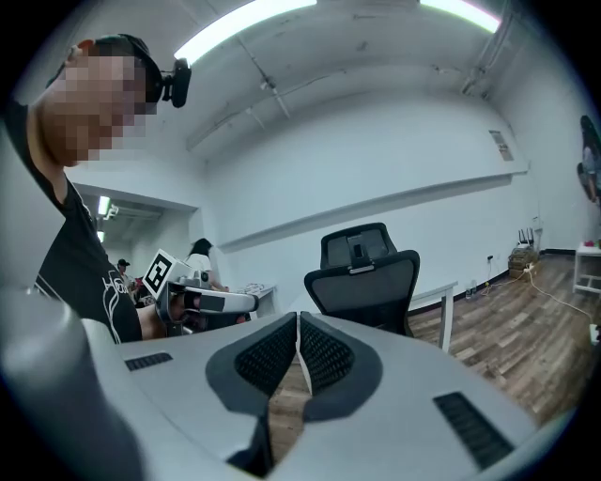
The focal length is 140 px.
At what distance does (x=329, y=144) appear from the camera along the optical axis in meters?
1.471

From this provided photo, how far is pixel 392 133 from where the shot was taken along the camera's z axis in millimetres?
1249

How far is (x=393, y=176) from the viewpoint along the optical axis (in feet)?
4.172

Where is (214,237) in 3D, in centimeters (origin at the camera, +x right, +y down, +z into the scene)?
(-129.5, -5.3, 193.8)

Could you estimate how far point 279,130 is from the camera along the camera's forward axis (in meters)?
1.648

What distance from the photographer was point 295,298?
5.658 ft

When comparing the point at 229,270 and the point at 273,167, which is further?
the point at 229,270

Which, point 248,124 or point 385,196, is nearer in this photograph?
point 385,196

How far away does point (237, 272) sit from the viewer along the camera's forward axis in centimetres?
197.6

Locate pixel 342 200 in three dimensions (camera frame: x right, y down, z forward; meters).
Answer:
(0.443, -0.428, 1.447)

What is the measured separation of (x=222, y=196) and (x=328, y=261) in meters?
1.970

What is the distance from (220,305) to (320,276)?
1.533 ft

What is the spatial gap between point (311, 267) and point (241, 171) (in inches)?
63.79

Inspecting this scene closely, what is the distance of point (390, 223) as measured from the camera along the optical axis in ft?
4.520

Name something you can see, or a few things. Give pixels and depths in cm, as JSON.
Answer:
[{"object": "chair", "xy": [362, 283], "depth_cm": 53.7}]

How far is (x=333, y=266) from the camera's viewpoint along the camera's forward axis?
1.922 ft

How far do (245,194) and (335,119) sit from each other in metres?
1.530

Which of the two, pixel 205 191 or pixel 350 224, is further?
pixel 205 191
